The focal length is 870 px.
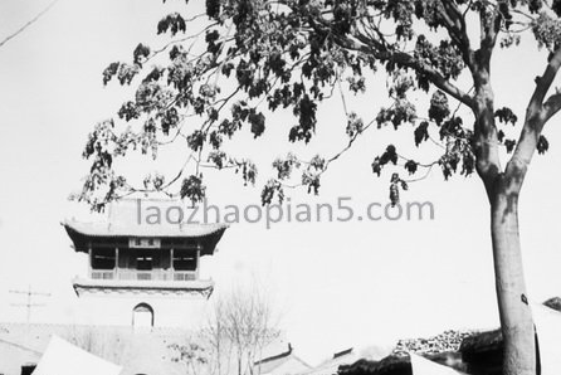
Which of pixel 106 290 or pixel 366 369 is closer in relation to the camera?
pixel 366 369

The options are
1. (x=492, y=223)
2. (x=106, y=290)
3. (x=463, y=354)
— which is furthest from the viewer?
(x=106, y=290)

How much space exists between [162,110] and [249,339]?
2581 centimetres

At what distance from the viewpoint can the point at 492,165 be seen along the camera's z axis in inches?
291

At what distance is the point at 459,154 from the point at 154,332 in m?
32.3

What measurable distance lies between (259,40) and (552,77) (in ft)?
8.12

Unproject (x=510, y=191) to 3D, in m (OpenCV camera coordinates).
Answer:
(1.92, 0.04, 7.26)

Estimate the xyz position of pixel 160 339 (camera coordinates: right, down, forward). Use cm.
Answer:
(-537, 677, 3863)

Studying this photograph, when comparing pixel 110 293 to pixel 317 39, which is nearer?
pixel 317 39

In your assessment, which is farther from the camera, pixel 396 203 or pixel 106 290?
pixel 106 290

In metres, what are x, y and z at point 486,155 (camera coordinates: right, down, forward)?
(1.76, -0.27, 7.44)

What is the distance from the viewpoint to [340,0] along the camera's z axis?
7.28 meters

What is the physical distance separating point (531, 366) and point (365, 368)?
5.74 m

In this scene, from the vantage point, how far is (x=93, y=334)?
124ft

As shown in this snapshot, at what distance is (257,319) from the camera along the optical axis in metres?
32.9

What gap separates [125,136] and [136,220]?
3806 cm

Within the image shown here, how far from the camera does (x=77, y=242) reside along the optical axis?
148 ft

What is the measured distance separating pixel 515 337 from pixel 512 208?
108cm

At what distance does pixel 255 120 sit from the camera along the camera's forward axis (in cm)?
770

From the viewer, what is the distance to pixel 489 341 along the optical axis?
949cm

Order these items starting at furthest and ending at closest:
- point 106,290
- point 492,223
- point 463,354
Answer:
point 106,290, point 463,354, point 492,223

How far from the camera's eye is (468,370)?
36.0ft

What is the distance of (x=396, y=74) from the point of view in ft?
26.0
